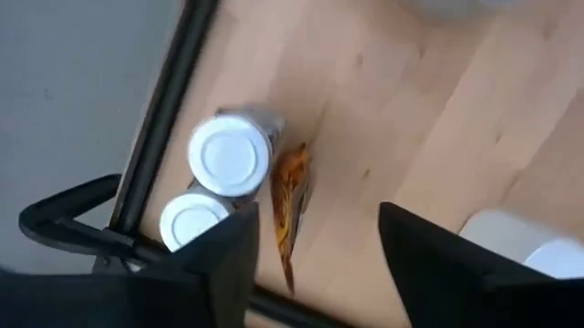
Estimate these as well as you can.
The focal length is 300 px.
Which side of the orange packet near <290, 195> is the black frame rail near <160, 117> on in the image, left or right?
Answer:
Left
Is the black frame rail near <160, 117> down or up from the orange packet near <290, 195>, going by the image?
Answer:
Up
